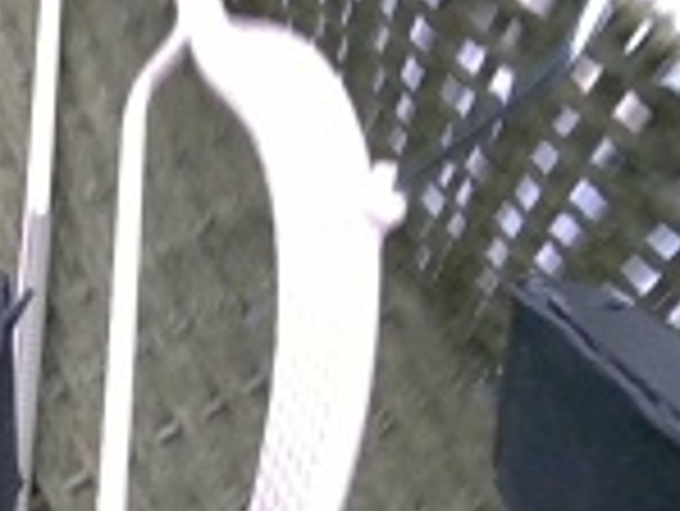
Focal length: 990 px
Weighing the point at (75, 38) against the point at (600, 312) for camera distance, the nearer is the point at (600, 312).
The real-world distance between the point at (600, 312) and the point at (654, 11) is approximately 7.5 centimetres.
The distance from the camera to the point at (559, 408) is 9.4 centimetres.
